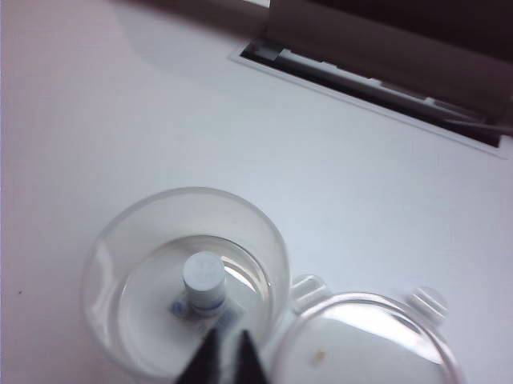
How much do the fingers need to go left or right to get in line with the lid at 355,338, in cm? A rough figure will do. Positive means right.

+9

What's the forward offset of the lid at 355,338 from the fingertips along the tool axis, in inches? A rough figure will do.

6

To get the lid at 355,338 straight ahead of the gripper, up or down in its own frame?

down

